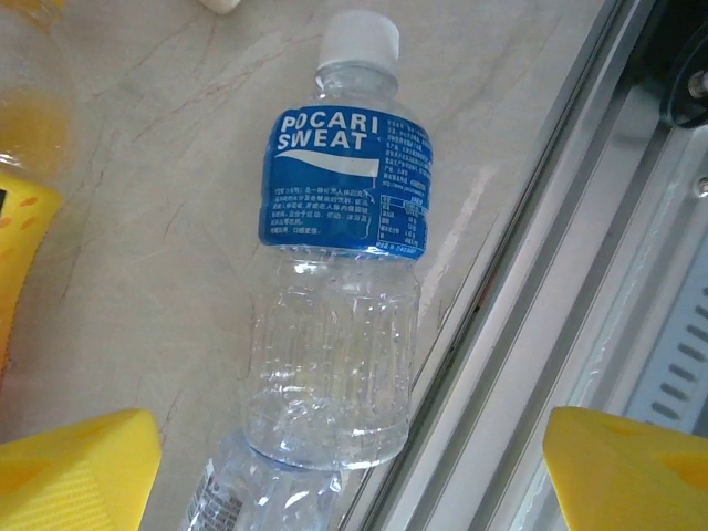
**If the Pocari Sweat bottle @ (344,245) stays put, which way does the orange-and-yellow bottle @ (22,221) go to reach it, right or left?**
right

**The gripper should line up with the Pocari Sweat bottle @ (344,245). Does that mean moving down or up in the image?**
up

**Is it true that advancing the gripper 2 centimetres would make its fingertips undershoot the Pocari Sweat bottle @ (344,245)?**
Yes

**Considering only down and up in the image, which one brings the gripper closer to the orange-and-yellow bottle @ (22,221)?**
up

